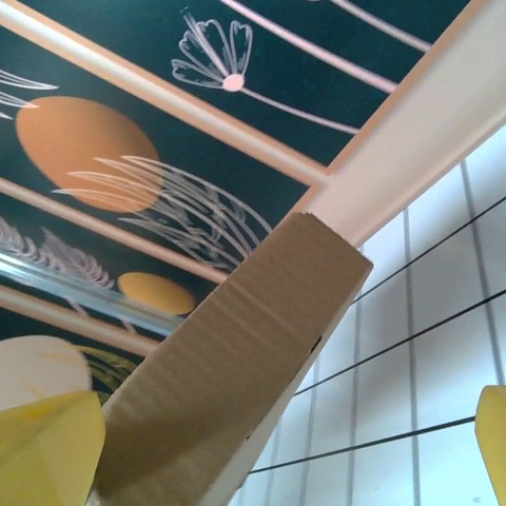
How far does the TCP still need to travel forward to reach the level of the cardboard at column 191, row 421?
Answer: 5.3 centimeters.
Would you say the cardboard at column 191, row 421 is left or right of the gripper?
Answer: Left.
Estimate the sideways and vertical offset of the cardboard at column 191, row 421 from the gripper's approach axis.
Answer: Left by 3.8 centimeters and down by 6.2 centimeters.
